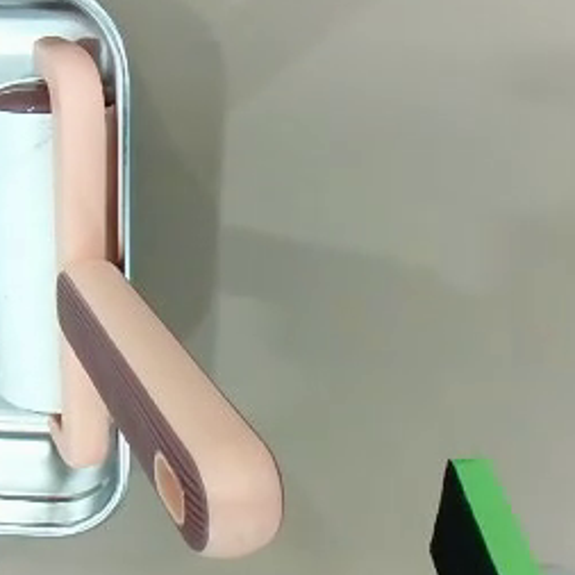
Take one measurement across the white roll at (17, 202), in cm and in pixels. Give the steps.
Actual span ≈ 10.6 cm
Edges: (14, 83), (23, 408)
Apparent span = √((23 - 14)² + (408 - 83)²) = 325 px
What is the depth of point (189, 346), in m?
0.311
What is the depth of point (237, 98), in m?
0.277
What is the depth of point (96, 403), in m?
0.257
